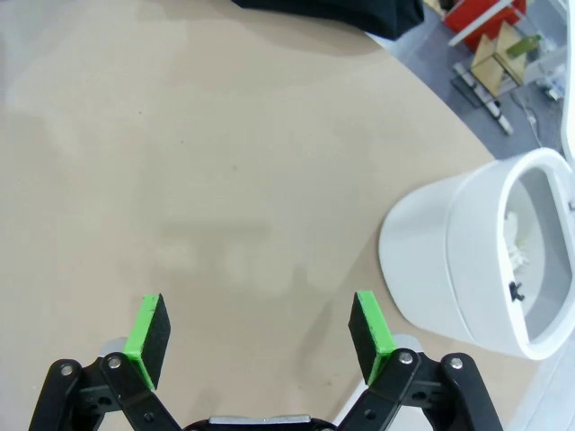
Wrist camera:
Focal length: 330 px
Please compute the straight-line distance between the paper near (518, 257) and the surface at (61, 17).
Options: 0.92m | 3.14m | 0.50m | 1.70m
-> 0.50m
Please compute the straight-line distance between the surface at (459, 239) and the round white bin near (440, 243).
Options: 0.02m | 0.04m
-> 0.02m
Please compute the straight-line distance between the surface at (204, 325) and the surface at (464, 381).
Options: 0.20m | 0.09m
-> 0.20m
